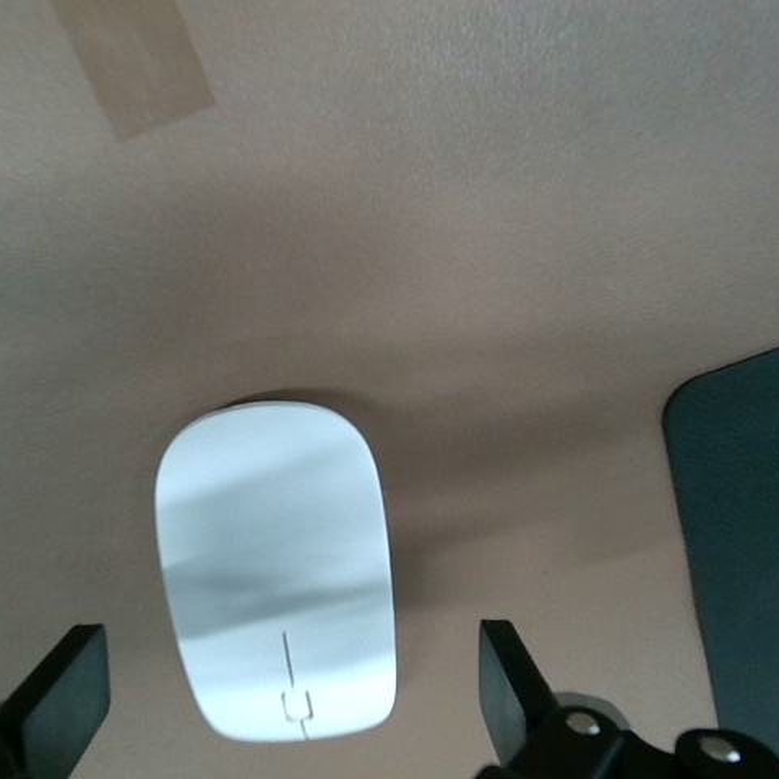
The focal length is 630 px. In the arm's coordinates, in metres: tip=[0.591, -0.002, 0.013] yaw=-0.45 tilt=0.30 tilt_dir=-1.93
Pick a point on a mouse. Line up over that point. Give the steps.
Mouse: pixel (278, 588)
Where the gripper would land: (297, 608)
Error right in the image ≈ -0.005 m
Error up in the image ≈ 0.008 m
Image right, in the arm's axes = (cos(yaw), sin(yaw)) = (cos(-0.45), sin(-0.45)) = (0.900, -0.435)
Image up, in the arm's axes = (-sin(yaw), cos(yaw)) = (0.435, 0.900)
Move = error right · image right + error up · image up = -0.005 · (0.900, -0.435) + 0.008 · (0.435, 0.900) = (-0.001, 0.009) m
New position = tip + move = (0.591, -0.002) + (-0.001, 0.009) = (0.590, 0.007) m
Distance to move = √((-0.001)² + 0.009²) = 0.009 m
Already lined up (within 0.02 m)? 0.009 < 0.02, so yes
